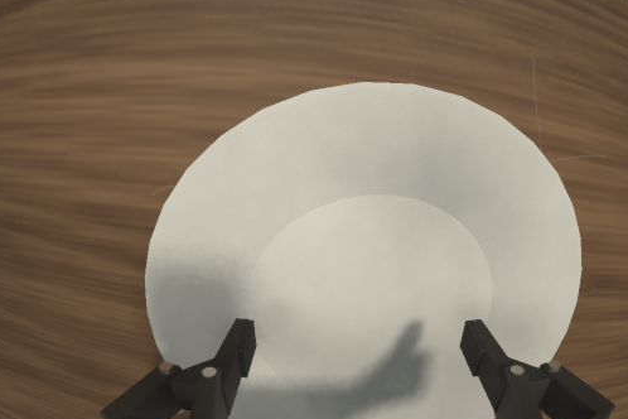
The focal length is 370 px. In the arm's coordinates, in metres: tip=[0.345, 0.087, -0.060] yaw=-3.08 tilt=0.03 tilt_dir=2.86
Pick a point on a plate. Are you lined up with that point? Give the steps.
Plate: at (365, 266)
Going straight down, the gripper lands at: (354, 290)
Error right in the picture ≈ 0.005 m
Error up in the picture ≈ 0.013 m
Picture right, in the arm's axes = (cos(yaw), sin(yaw)) = (cos(-3.08), sin(-3.08)) = (-0.998, -0.062)
Picture up, in the arm's axes = (-sin(yaw), cos(yaw)) = (0.062, -0.998)
Move = error right × picture right + error up × picture up = 0.005 × (-0.998, -0.062) + 0.013 × (0.062, -0.998) = (-0.004, -0.013) m
Goal = tip + move = (0.345, 0.087) + (-0.004, -0.013) = (0.341, 0.074) m
Length of the move = √((-0.004)² + (-0.013)²) = 0.014 m
Lined up (within 0.02 m)? 0.014 < 0.02, so yes
